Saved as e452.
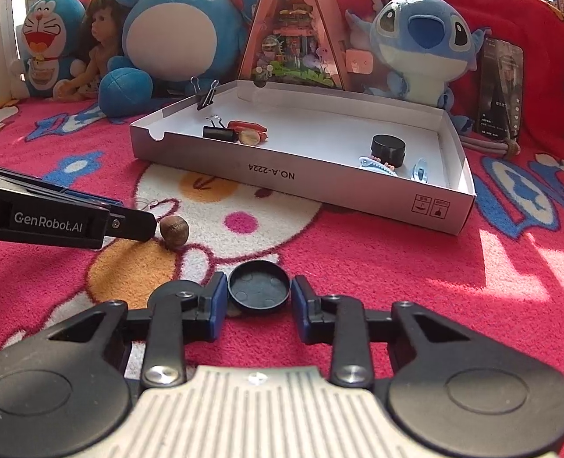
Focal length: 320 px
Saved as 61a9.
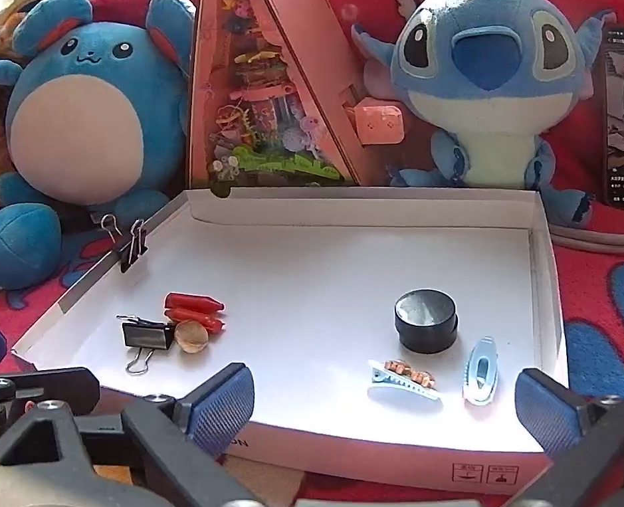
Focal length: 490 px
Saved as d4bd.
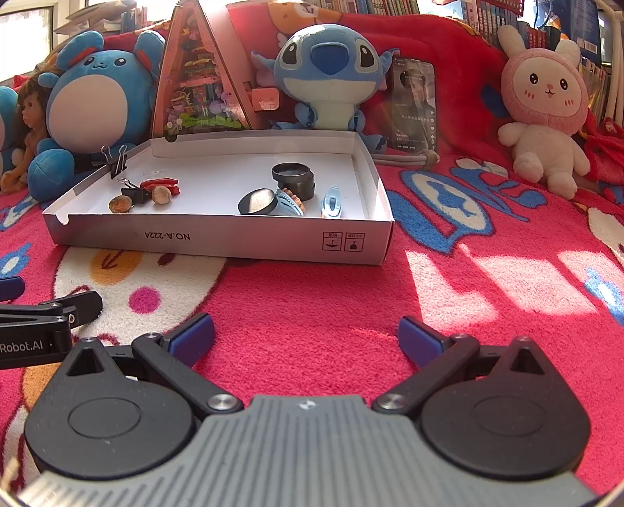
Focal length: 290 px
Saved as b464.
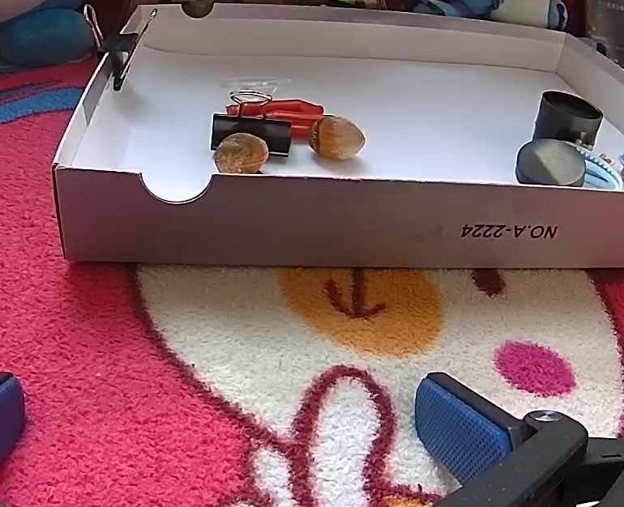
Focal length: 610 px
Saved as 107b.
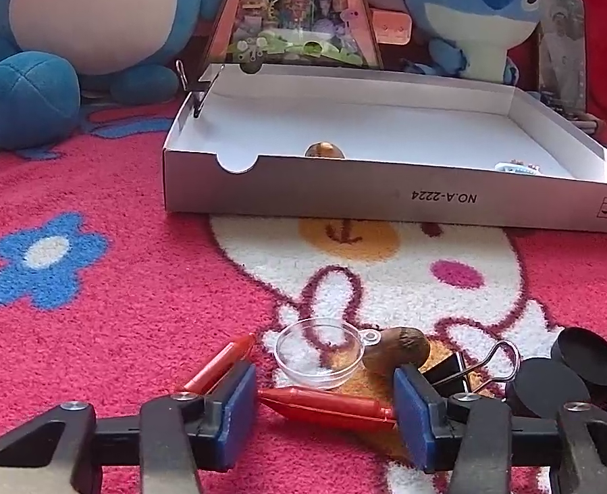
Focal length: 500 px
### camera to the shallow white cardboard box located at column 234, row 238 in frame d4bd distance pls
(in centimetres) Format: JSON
{"result_cm": 18.6}

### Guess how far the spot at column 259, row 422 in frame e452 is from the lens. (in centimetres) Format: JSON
{"result_cm": 4.7}

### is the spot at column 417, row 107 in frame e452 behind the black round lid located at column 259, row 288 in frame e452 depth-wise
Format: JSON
{"result": true}

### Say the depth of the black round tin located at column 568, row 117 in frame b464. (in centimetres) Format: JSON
{"result_cm": 27.3}

